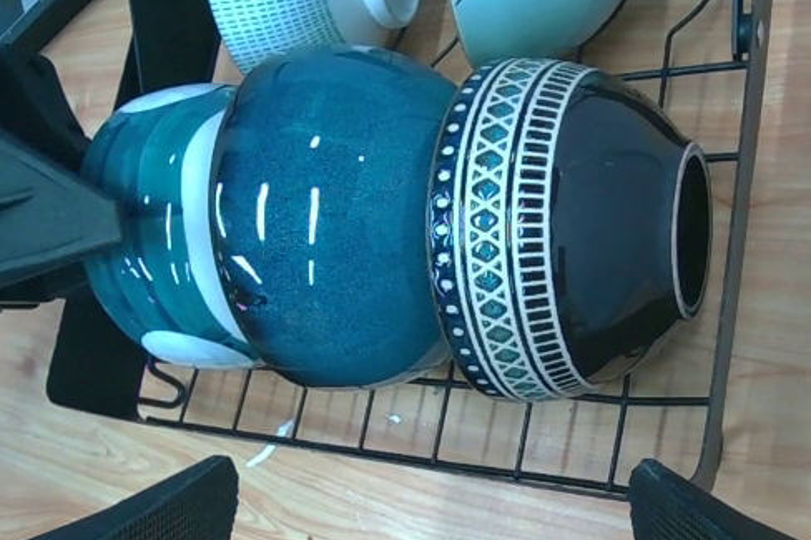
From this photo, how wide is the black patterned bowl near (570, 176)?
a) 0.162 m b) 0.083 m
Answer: b) 0.083 m
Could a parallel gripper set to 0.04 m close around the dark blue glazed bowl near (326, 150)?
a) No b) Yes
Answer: a) No
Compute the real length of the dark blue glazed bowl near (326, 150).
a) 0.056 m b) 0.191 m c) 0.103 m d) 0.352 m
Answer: c) 0.103 m
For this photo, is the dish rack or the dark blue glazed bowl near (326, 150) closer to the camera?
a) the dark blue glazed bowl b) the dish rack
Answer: a) the dark blue glazed bowl
